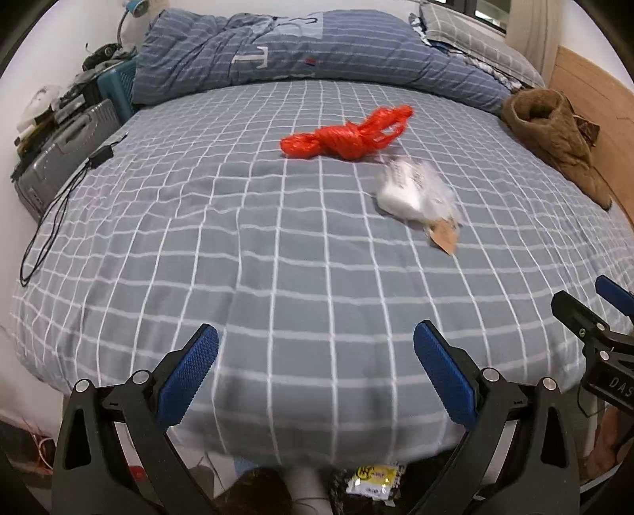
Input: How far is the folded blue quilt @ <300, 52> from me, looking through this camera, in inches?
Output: Approximately 22.6 inches.
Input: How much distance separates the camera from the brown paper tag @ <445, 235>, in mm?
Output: It's about 248 millimetres away.
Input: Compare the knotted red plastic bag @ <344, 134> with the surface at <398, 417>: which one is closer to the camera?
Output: The surface at <398, 417> is closer to the camera.
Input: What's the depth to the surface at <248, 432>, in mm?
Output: Roughly 153 millimetres.
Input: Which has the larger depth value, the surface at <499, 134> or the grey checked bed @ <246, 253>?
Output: The surface at <499, 134>, by depth.
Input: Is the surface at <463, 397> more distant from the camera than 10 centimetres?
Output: No
